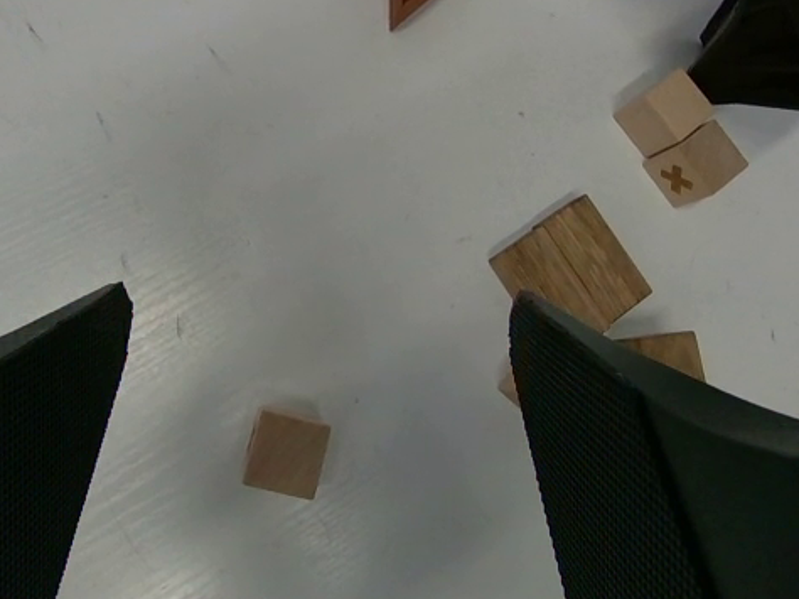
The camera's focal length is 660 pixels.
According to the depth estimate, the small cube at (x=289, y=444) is 270mm from the camera.
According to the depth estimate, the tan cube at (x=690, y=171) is 330mm from the camera.
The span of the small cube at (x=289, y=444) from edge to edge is 31mm.
